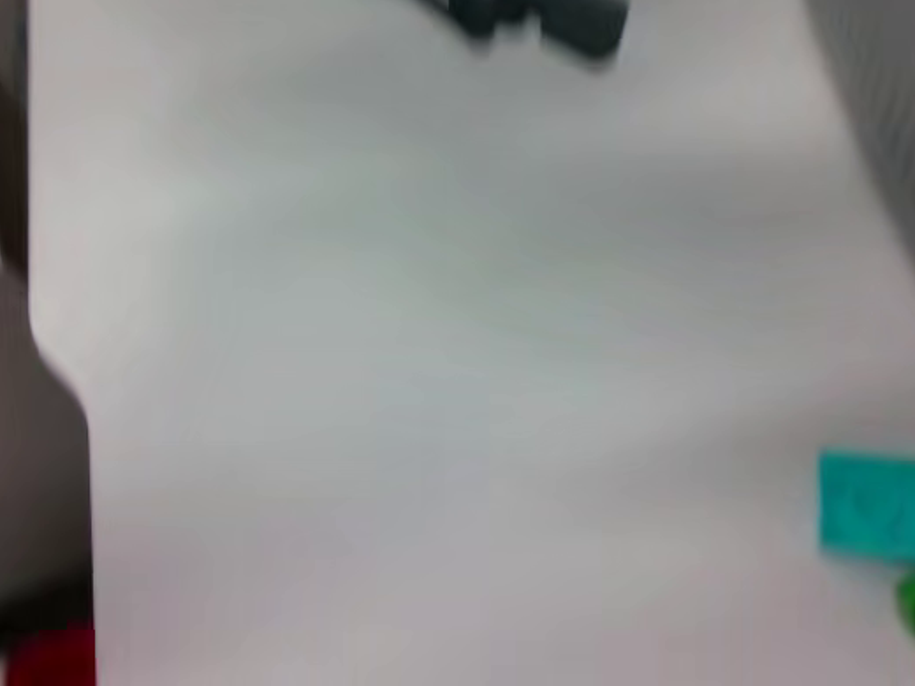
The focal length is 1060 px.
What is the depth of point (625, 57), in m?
0.476
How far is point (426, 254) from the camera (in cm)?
43.4
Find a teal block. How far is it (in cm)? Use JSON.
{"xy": [873, 503], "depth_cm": 33.5}
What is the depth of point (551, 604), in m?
0.347
